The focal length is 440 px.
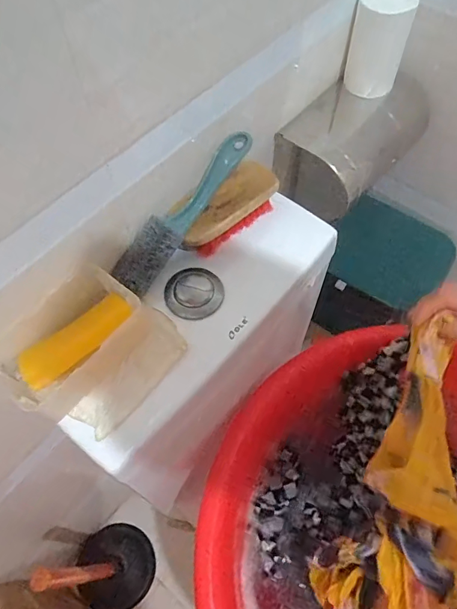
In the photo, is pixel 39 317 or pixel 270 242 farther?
pixel 270 242

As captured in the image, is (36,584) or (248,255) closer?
(248,255)

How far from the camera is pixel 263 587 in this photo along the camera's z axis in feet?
1.698

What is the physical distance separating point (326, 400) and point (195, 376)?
252 millimetres

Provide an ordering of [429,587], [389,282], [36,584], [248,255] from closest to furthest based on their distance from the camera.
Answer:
[429,587] → [248,255] → [36,584] → [389,282]

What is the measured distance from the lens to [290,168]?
1.873ft

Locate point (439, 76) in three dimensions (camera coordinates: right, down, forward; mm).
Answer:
(285, -310, 592)

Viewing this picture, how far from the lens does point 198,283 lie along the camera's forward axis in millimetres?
441

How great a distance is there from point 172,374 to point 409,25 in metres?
0.483

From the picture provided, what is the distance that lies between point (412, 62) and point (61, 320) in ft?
1.782

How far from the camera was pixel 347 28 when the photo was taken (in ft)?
1.768

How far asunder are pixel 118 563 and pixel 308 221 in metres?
0.837

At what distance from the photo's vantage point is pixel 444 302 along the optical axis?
0.420 metres

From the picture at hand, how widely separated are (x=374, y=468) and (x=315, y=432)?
164mm

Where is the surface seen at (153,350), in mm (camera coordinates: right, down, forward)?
(-70, 43, 411)

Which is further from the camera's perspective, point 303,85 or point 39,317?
point 303,85

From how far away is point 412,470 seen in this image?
40.2 centimetres

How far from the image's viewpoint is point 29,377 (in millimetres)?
355

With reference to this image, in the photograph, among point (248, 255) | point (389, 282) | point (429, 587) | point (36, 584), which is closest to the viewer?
point (429, 587)

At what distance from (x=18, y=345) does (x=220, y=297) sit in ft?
0.634

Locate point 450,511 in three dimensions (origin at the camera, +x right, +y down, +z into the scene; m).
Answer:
(0.191, 0.179, 0.383)

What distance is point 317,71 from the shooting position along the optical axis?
57.6cm

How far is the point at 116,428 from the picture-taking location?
39.1 centimetres
